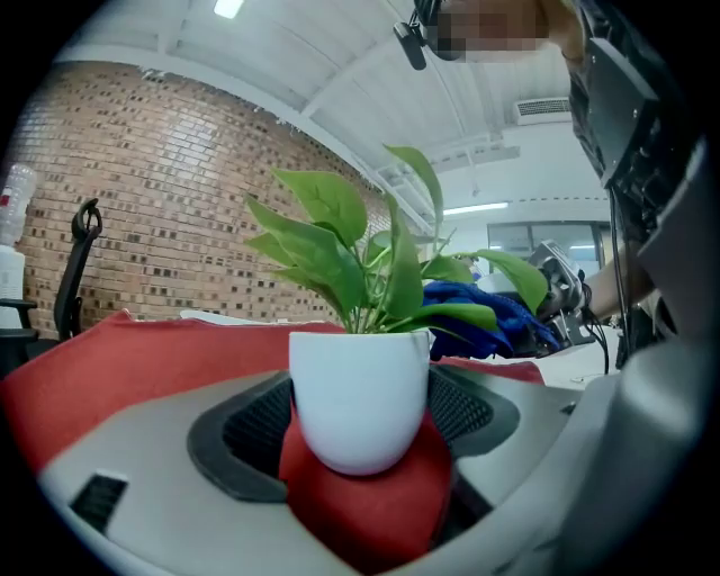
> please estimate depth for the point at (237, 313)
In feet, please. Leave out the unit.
3.8
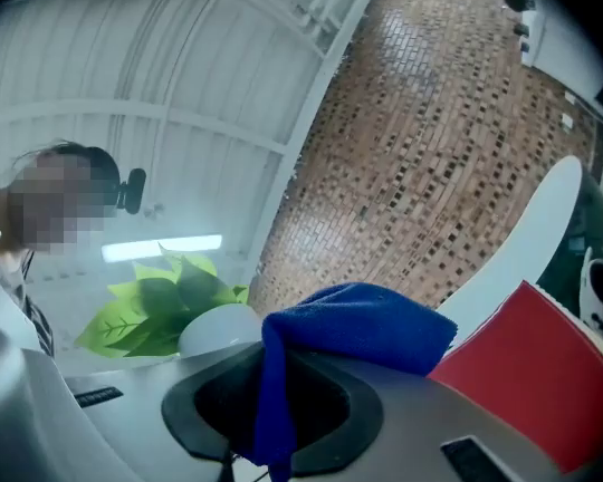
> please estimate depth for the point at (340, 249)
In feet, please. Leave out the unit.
5.5
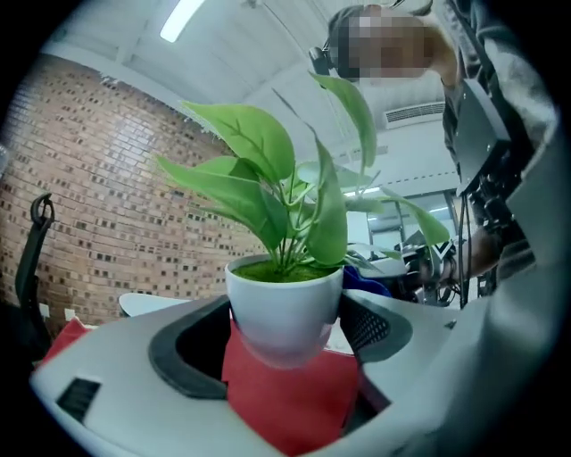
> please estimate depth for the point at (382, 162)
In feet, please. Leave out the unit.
7.9
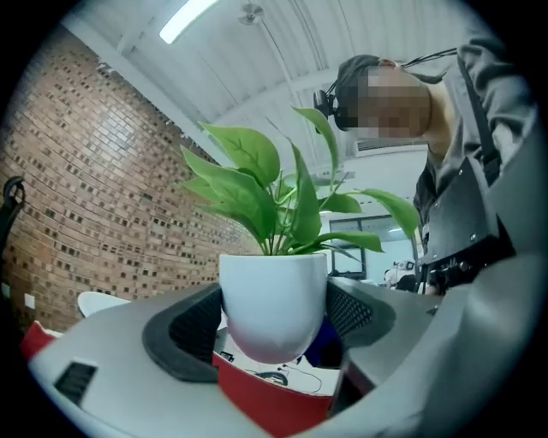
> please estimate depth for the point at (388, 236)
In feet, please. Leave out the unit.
11.9
